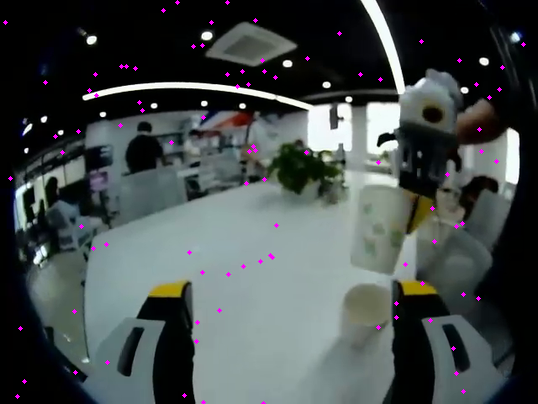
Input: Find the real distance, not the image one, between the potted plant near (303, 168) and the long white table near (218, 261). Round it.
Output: ~0.55 m
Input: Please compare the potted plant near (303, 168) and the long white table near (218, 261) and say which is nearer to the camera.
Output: the long white table
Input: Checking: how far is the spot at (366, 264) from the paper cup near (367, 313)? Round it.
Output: ~0.08 m
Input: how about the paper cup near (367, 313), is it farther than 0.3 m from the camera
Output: no
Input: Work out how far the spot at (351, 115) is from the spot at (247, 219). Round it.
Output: ~5.25 m
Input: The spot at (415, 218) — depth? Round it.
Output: ~0.16 m
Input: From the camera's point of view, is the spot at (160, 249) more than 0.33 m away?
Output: yes
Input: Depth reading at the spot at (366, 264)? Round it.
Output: ~0.16 m
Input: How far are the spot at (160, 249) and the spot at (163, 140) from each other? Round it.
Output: ~4.60 m
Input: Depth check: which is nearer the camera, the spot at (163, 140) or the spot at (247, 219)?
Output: the spot at (247, 219)
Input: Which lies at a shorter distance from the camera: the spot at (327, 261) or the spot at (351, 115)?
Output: the spot at (327, 261)
